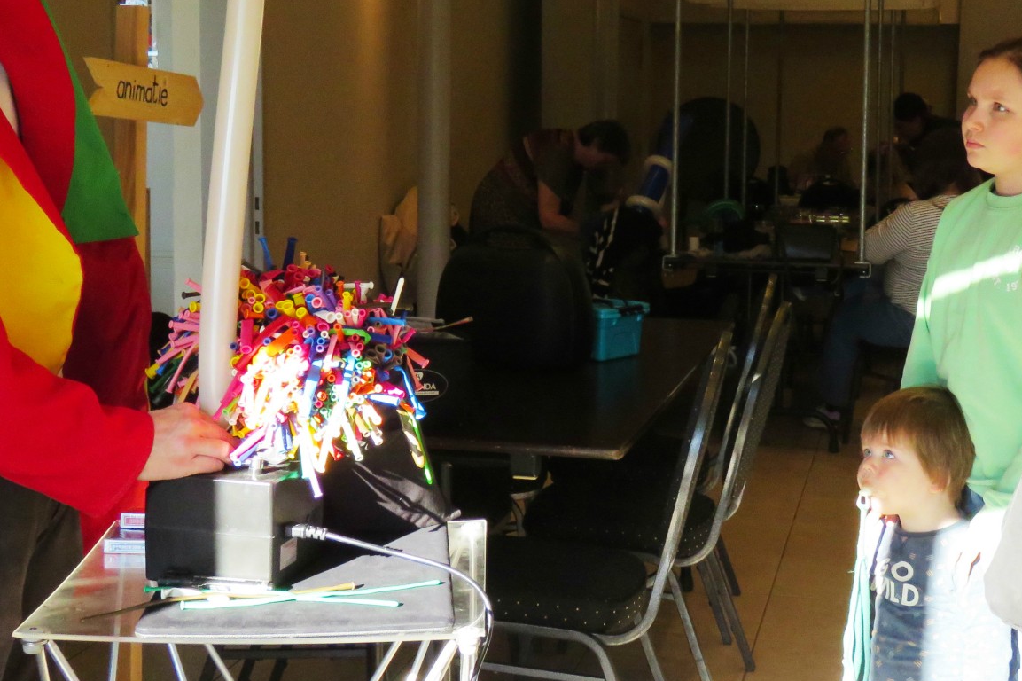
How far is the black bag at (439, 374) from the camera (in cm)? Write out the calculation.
Endpoints: (438, 330), (450, 429)
Physical size: about 22.9 cm
Size in pixels = sqrt((450 - 438)^2 + (429 - 330)^2) = 100 px
Focal length: about 1400 px
Depth = focal length * physical size / size in pixels = 1400 * 22.9 / 100 = 320.6 cm
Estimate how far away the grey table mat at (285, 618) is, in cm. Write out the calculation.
Endpoints: (134, 634), (463, 558)
Physical size: about 28.8 cm
Size in pixels = sqrt((463 - 134)^2 + (634 - 558)^2) = 338 px
Depth = focal length * physical size / size in pixels = 1400 * 28.8 / 338 = 119.3 cm
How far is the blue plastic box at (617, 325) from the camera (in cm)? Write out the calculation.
Endpoints: (617, 298), (617, 359)
Physical size: about 14.6 cm
Size in pixels = 359 - 298 = 61 px
Depth = focal length * physical size / size in pixels = 1400 * 14.6 / 61 = 335.1 cm
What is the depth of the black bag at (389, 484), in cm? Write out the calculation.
Endpoints: (383, 409), (449, 518)
Physical size: about 12.6 cm
Size in pixels = sqrt((449 - 383)^2 + (518 - 409)^2) = 127 px
Depth = focal length * physical size / size in pixels = 1400 * 12.6 / 127 = 138.9 cm
